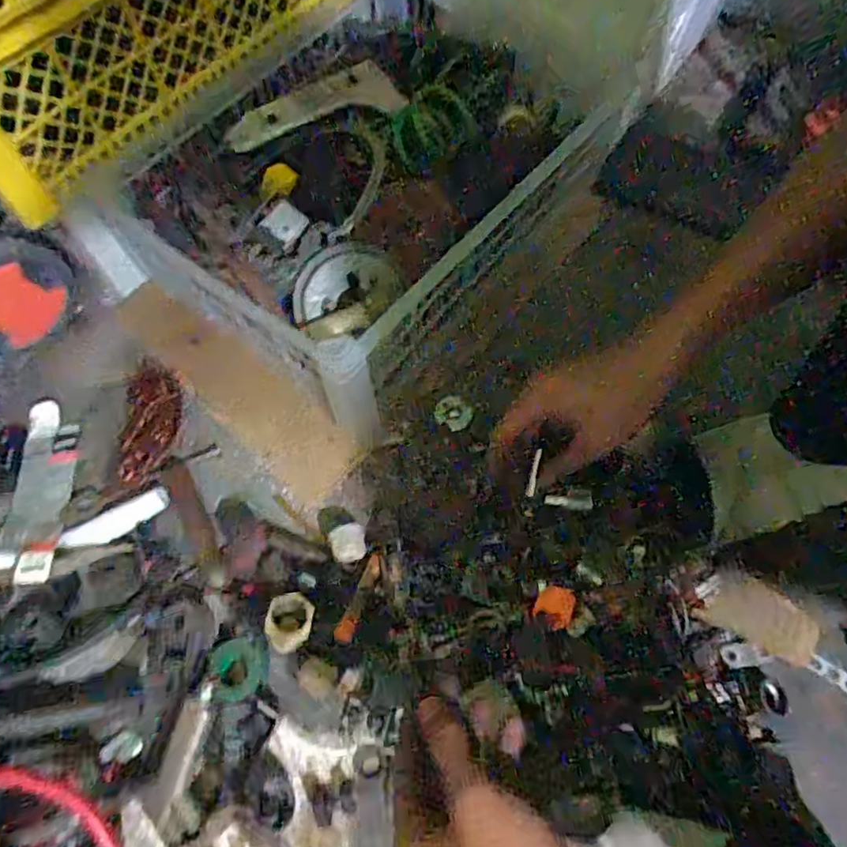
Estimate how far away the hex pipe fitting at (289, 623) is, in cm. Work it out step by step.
Edge pixels: (289, 592), (289, 654)
True size: about 4.8 cm
Size in pixels = 654 - 592 = 62 px
Focal length: about 590 px
Depth = focal length * true size / size in pixels = 590 * 4.8 / 62 = 45.7 cm
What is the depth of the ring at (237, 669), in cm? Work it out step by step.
Edge pixels: (237, 636), (237, 701)
True size: about 5.1 cm
Size in pixels = 701 - 636 = 65 px
Depth = focal length * true size / size in pixels = 590 * 5.1 / 65 = 46.3 cm
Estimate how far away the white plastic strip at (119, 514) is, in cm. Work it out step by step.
Edge pixels: (59, 548), (167, 493)
True size: about 10.6 cm
Size in pixels = sqrt((167 - 59)^2 + (548 - 493)^2) = 121 px
Depth = focal length * true size / size in pixels = 590 * 10.6 / 121 = 51.7 cm
